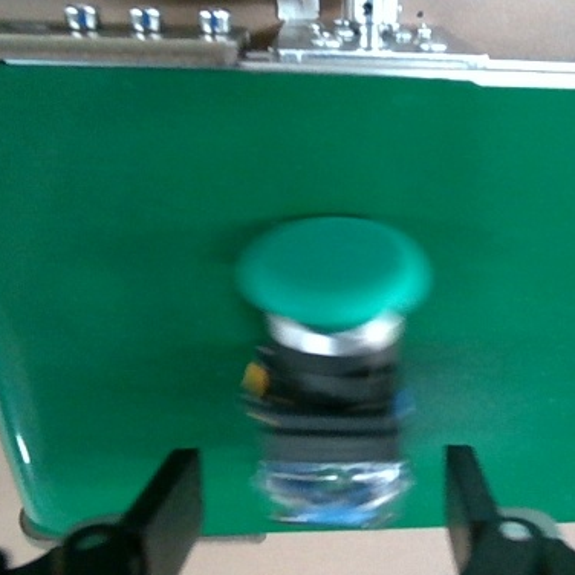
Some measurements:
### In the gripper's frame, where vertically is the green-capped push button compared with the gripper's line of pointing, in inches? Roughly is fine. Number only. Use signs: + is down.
-2

